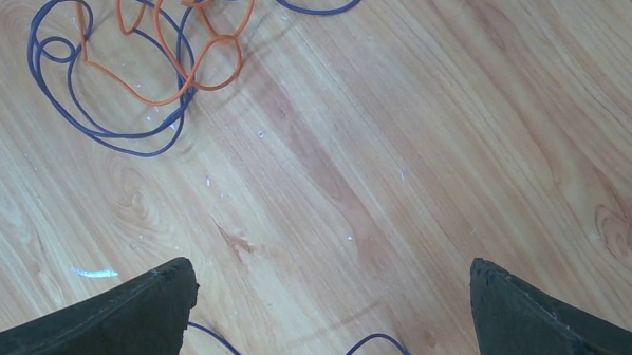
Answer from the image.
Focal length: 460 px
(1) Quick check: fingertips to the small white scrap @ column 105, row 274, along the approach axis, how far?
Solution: About 65 millimeters.
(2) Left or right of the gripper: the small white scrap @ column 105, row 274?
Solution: Left.
